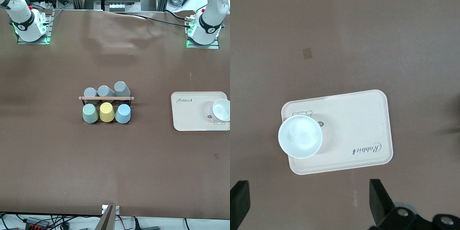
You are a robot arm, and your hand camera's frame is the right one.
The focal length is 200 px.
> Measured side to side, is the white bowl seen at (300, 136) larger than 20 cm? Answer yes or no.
No
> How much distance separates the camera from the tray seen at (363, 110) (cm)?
~58.2 cm
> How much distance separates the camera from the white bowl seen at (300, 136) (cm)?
~58.0 cm
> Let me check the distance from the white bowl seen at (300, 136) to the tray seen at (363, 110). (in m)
~0.195 m
